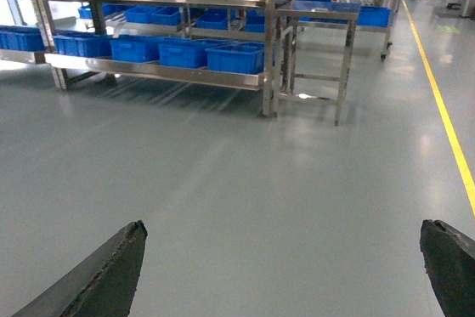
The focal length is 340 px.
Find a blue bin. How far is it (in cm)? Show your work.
Location: (240, 58)
Edges: (207, 58), (263, 58)
Apparent size = 263 − 207 = 56 px
Real size ≈ 40.4 cm
Distance = focal length × real size ÷ apparent size = 340 × 40.4 ÷ 56 = 245.3 cm
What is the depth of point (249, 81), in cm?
238.9
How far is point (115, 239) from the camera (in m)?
0.089
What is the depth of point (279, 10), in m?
2.234
